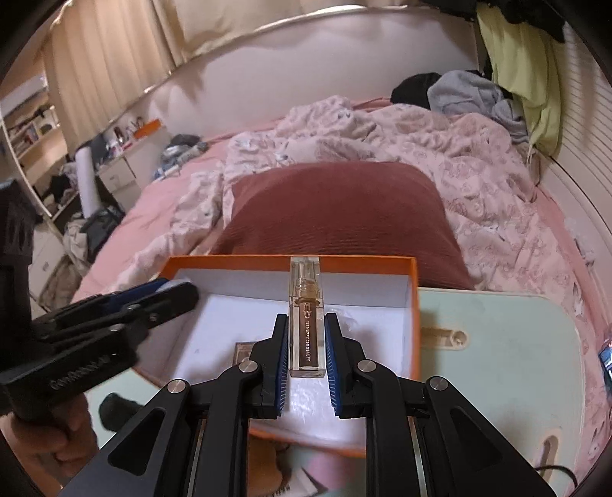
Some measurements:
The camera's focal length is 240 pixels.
Query: depth check: the point at (453, 250) beyond the point at (291, 448)?
Result: yes
Query: distance from the point at (291, 448) to the point at (393, 254)? Reply in plain English.
Result: About 18.5 centimeters, straight-line.
Query: What's the z-distance of the point at (267, 319) from the camera? Reply in plain English.
Result: Estimated at 22.1 centimeters.
Query: So which is further, the point at (119, 232) or the point at (393, 254)? Reply in plain English.
Result: That's the point at (119, 232).
Query: Which of the point at (222, 271) and the point at (133, 114) is at the greater distance from the camera? Reply in plain English.
Result: It would be the point at (133, 114).
Query: Tell me the distance between the point at (453, 250) and the point at (119, 232). Reply in plain English.
Result: They're about 120.9 centimeters apart.
